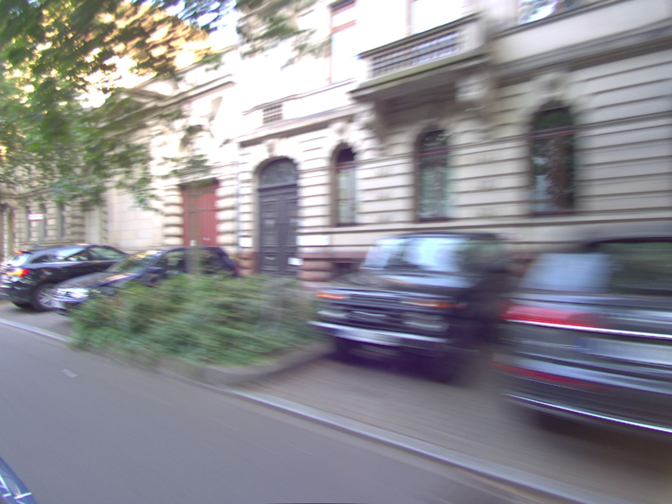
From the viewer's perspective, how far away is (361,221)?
38.1 feet

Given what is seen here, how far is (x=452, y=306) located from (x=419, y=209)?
658 centimetres

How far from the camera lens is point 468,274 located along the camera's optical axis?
495cm

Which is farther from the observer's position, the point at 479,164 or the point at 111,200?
the point at 111,200

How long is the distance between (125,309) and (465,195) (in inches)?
283

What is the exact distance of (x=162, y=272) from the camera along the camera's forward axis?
858 centimetres

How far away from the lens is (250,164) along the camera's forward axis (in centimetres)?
1364

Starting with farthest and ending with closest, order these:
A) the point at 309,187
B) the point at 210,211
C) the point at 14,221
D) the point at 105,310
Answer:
the point at 14,221 > the point at 210,211 > the point at 309,187 > the point at 105,310

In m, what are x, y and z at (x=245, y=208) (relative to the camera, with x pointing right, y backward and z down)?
(-2.96, -13.70, -1.40)

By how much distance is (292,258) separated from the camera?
42.5 feet

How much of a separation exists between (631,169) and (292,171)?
10.5 m

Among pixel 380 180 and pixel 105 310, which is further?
pixel 380 180

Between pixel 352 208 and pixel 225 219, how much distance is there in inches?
193

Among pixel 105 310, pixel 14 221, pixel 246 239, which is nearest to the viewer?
pixel 105 310

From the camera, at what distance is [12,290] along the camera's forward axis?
9485mm

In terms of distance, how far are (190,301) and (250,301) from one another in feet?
5.41

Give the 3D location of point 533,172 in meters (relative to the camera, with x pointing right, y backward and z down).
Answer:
(4.21, -9.11, -1.66)

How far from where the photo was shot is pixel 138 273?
8.49 metres

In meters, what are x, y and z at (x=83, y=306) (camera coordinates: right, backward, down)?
(-4.02, -6.54, 0.85)

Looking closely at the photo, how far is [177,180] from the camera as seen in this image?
1581 centimetres

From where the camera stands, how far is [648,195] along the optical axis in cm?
762

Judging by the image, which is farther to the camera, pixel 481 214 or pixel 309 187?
pixel 309 187

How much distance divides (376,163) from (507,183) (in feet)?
10.8
